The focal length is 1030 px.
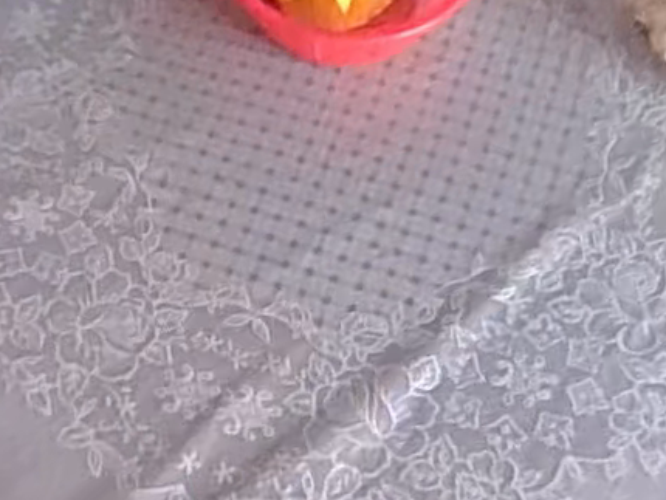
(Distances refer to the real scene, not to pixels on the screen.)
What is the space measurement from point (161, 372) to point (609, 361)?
10.74 inches

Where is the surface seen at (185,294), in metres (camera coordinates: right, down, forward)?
(-0.094, 0.028, 0.645)

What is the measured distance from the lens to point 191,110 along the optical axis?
0.715 metres

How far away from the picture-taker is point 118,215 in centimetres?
66.9

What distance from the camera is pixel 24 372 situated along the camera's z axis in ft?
2.006

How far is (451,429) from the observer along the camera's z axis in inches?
24.24

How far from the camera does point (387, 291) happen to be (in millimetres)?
658

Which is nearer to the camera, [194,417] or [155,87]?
[194,417]

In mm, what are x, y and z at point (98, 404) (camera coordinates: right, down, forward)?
(-141, 93, 605)

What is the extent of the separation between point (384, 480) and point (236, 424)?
0.093 m

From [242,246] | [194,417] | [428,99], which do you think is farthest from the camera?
[428,99]

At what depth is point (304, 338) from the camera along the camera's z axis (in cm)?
63.7

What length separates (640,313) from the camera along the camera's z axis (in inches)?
26.12

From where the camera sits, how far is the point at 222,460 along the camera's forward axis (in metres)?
0.593

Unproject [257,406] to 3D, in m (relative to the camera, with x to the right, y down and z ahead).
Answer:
(-0.045, 0.094, 0.612)

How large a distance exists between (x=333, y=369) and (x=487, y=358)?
3.71 inches

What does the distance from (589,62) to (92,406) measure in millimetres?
423

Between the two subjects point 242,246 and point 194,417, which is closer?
point 194,417

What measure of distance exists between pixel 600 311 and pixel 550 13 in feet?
0.783

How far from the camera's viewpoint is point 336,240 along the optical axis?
2.214ft

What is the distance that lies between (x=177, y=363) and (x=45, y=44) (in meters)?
0.270

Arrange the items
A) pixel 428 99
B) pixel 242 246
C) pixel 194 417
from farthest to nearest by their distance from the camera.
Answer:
1. pixel 428 99
2. pixel 242 246
3. pixel 194 417
